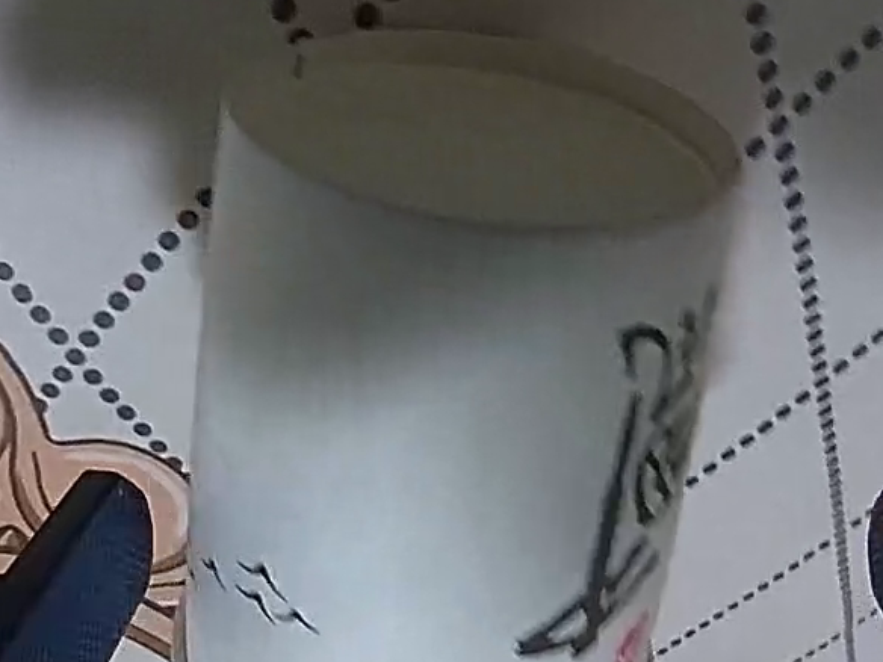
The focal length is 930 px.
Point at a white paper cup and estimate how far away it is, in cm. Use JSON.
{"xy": [467, 248], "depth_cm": 7.6}
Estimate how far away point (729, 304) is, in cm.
16.0
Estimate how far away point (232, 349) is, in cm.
9.0
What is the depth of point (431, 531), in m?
0.086
